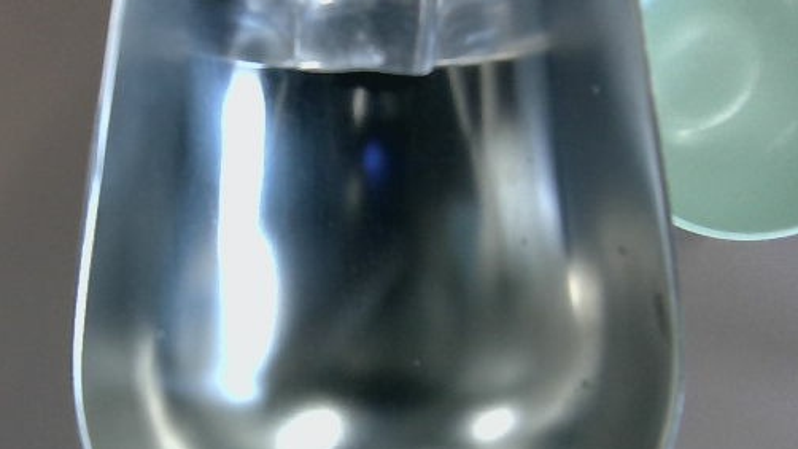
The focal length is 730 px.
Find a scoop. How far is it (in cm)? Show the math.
Position in the image: (375, 338)
Opposite edges: (78, 305), (674, 305)
Size in the image = 674 - 78 = 596 px
Real size: about 10.4 cm
Depth = focal length * real size / size in the image = 730 * 10.4 / 596 = 12.7 cm
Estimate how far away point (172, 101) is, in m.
0.15
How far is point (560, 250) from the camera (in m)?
0.13
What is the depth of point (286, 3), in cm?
14.9
